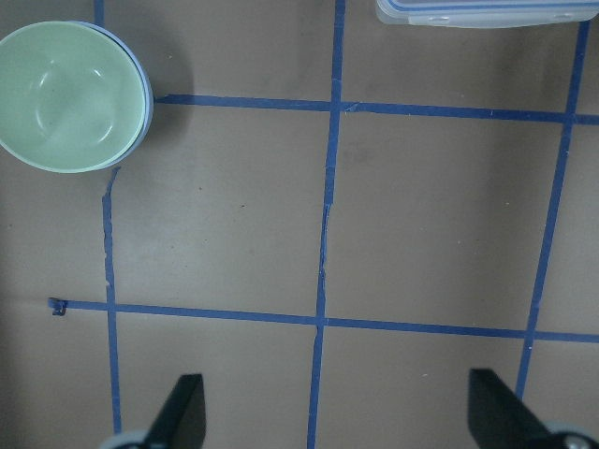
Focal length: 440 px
* **the green bowl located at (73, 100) in-plane TCP correction:** 0.25 m to the left, then 0.15 m up.
* **forward reach from the fingertips to the green bowl:** 0.31 m.
